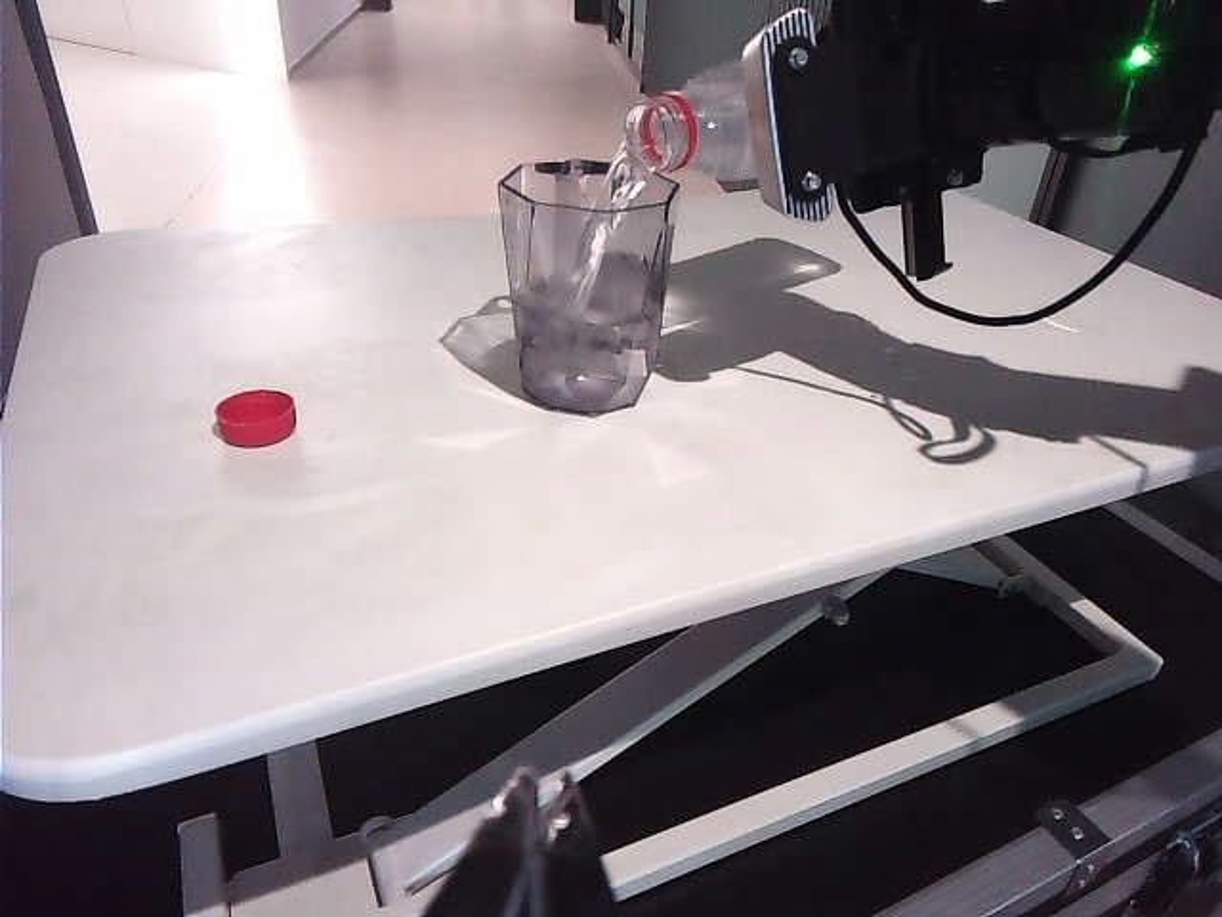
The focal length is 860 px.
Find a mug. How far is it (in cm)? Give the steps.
Position in the image: (585, 287)
Edge pixels: (571, 411), (590, 161)
Apparent size = √((590 - 571)² + (411 - 161)²) = 251 px
Real size ≈ 12.3 cm
Depth = focal length × real size / apparent size = 860 × 12.3 / 251 = 42.1 cm
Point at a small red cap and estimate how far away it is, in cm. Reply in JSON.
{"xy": [254, 413], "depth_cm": 39.2}
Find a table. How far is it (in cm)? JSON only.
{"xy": [380, 556], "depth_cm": 33.0}
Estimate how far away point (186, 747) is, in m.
0.252
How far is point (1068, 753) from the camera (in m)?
0.572
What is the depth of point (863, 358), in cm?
50.6
